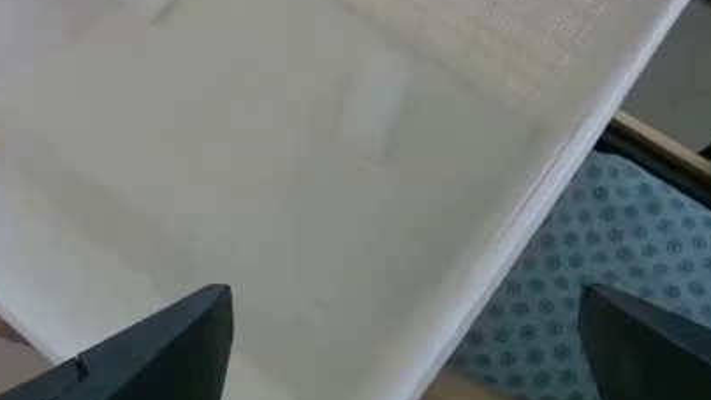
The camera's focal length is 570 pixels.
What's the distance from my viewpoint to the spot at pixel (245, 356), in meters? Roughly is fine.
0.37 m, roughly.

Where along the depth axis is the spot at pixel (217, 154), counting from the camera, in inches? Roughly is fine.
It's roughly 16 in from the lens.

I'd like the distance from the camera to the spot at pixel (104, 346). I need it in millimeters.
About 78 mm from the camera.

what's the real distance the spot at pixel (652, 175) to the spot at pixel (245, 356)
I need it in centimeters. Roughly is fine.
Best guess: 30 cm.

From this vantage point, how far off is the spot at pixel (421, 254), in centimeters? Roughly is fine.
Close to 39 cm.

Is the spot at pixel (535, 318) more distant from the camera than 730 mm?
No

